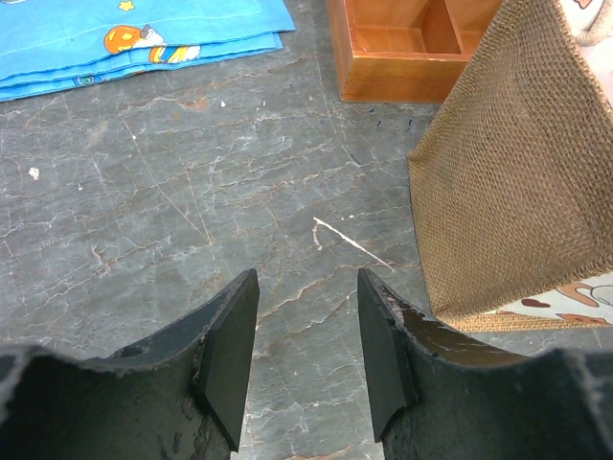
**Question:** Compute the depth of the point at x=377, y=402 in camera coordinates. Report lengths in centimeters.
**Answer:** 10.4 cm

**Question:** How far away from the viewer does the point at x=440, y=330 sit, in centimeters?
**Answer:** 8.7 cm

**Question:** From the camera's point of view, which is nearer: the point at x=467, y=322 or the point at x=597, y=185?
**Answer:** the point at x=597, y=185

